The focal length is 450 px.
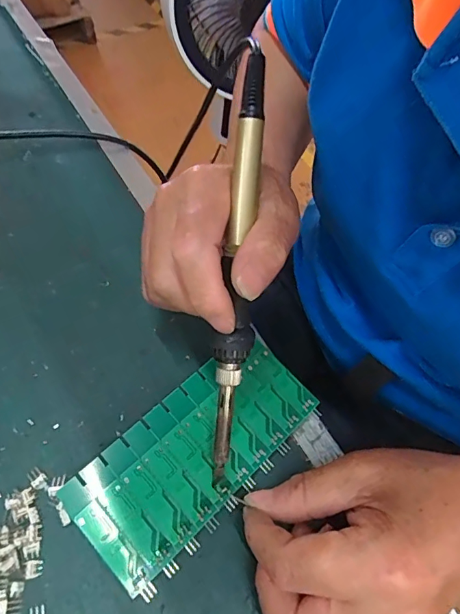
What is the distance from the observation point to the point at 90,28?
6.040ft

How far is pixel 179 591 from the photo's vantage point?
0.718 feet

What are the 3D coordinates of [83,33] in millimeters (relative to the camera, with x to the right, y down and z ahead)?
(-599, -1113, 1829)

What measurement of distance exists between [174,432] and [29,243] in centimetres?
17.7

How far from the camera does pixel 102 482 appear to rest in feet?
0.756

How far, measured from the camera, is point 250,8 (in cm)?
57.1

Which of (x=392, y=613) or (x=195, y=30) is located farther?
(x=195, y=30)

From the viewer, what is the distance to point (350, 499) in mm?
205

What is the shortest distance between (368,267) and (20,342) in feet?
0.768

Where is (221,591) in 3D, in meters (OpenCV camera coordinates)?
(-0.004, 0.140, 0.221)

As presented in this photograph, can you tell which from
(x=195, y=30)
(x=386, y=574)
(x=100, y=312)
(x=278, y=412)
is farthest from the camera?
(x=195, y=30)

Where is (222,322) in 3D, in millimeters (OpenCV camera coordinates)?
(-3, 7, 206)

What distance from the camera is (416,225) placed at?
0.254 metres

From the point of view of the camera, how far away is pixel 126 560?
218 mm

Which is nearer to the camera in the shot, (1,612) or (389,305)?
(1,612)

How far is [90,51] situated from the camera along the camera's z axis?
1870 mm

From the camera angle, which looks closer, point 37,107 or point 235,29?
point 37,107

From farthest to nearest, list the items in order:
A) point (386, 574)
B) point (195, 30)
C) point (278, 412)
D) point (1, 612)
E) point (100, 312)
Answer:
point (195, 30)
point (100, 312)
point (278, 412)
point (1, 612)
point (386, 574)

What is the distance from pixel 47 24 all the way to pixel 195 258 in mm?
1940

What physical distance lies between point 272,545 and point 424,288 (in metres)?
0.165

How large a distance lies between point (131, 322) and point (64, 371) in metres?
0.051

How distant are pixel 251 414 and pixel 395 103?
191 millimetres

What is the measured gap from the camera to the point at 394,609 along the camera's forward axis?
0.169 meters
